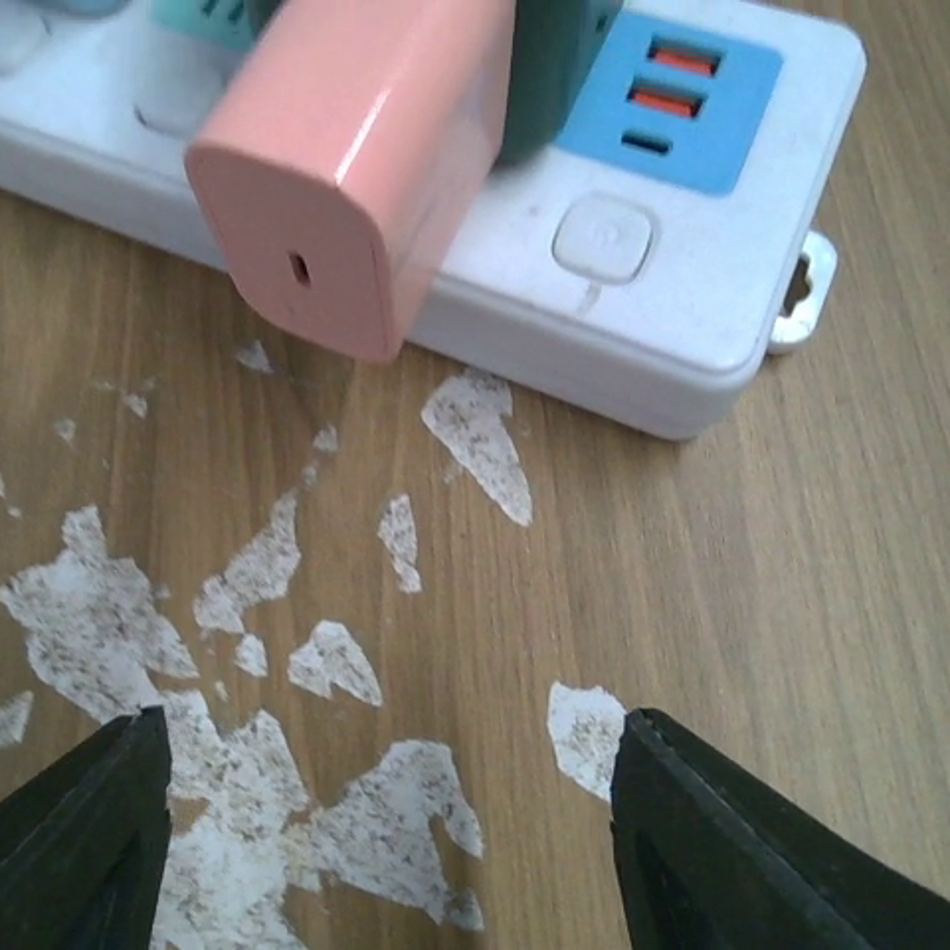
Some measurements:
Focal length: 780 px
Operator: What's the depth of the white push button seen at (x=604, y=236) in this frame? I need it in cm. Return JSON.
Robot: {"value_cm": 13.0}
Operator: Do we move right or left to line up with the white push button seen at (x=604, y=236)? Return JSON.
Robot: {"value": "right"}
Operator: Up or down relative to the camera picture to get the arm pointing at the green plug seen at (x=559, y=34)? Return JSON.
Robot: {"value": "up"}
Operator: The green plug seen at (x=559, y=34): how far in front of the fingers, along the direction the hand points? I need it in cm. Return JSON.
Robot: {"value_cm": 5.7}
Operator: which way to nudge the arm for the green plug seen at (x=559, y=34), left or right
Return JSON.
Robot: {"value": "right"}
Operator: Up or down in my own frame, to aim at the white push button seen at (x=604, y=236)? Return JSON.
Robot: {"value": "up"}
